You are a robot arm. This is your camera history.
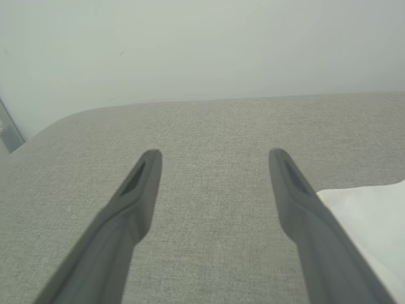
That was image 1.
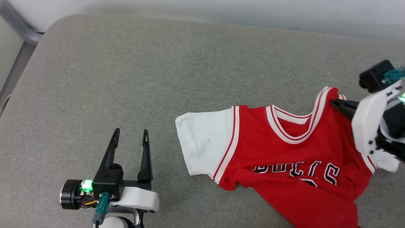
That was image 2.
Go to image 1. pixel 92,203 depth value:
280 millimeters
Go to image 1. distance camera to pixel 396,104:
343 millimeters
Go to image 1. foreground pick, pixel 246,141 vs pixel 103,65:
pixel 246,141
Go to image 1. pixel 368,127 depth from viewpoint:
305 millimeters
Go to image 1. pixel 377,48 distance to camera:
518 millimeters
